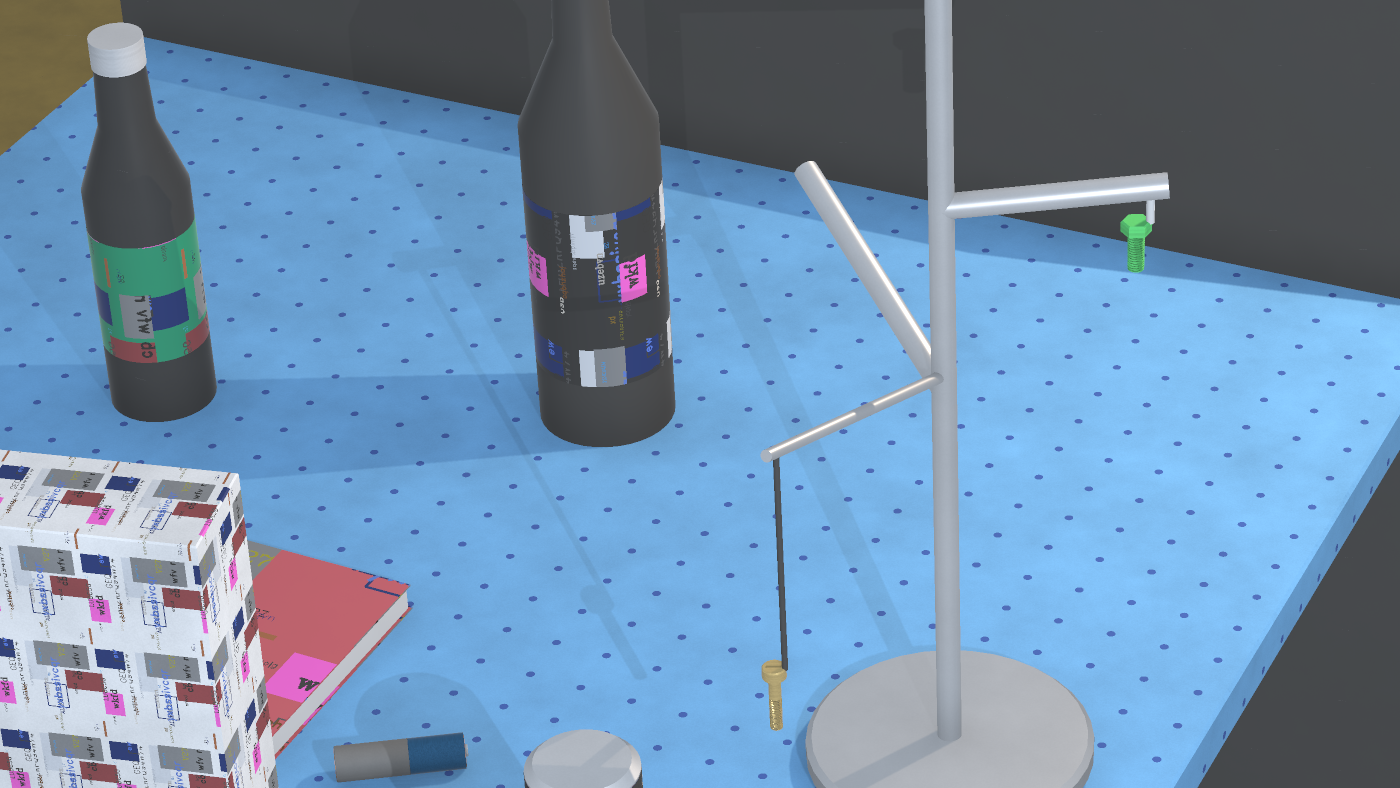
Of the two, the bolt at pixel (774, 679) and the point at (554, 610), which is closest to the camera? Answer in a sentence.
The bolt at pixel (774, 679) is the nearer one.
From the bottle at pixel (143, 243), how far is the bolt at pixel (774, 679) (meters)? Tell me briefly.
Estimated: 0.57 m.
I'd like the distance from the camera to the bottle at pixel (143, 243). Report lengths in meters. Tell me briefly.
Estimated at 2.34 m.
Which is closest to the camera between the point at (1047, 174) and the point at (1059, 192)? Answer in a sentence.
The point at (1059, 192) is closer.
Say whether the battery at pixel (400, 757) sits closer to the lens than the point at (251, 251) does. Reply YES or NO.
YES
